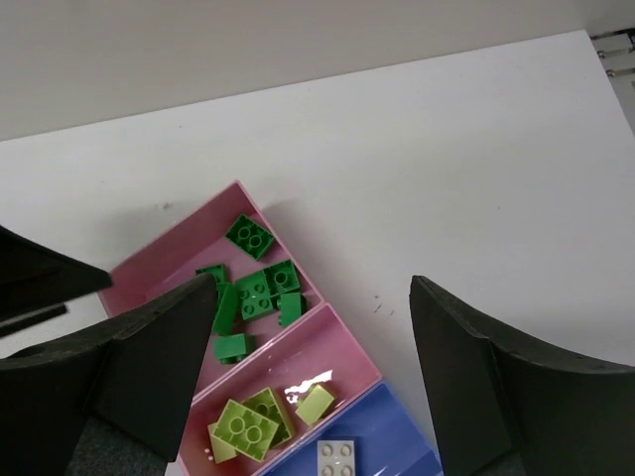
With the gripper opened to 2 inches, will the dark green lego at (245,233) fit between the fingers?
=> Yes
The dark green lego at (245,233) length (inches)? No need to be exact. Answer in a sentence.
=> Measured end to end, the dark green lego at (245,233) is approximately 2 inches.
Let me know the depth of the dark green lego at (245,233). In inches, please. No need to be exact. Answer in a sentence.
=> The scene depth at the dark green lego at (245,233) is 16 inches.
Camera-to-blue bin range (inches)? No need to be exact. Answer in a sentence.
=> The range from the camera to the blue bin is 13 inches.
